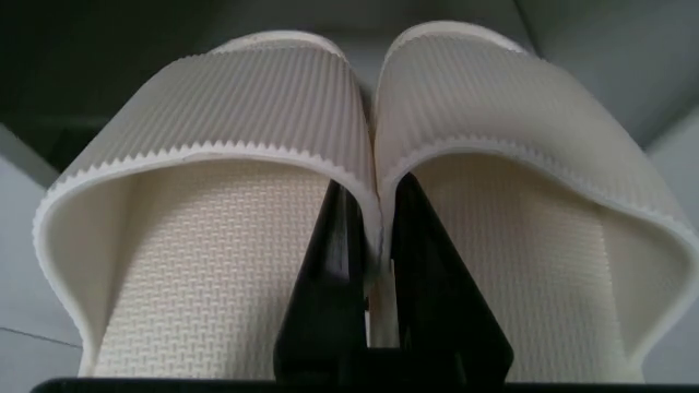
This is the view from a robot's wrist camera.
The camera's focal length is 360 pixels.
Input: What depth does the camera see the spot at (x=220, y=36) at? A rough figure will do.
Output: 38 centimetres
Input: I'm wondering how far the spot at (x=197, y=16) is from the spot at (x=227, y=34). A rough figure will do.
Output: 3 centimetres
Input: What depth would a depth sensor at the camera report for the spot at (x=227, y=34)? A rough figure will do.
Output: 38 centimetres
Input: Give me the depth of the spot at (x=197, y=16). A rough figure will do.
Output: 37 centimetres
